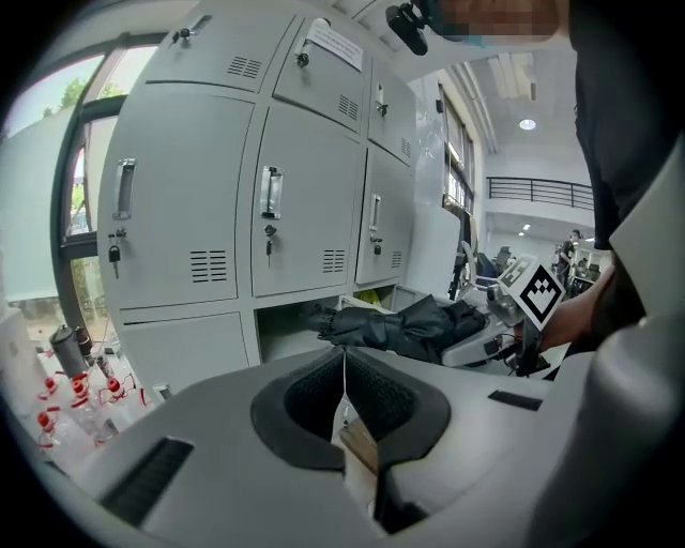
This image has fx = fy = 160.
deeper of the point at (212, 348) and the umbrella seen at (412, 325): The point at (212, 348)
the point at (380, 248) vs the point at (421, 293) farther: The point at (421, 293)
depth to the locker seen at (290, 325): 66 centimetres
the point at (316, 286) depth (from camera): 42 centimetres
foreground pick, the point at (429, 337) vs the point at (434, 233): The point at (429, 337)
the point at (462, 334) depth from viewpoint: 18 centimetres
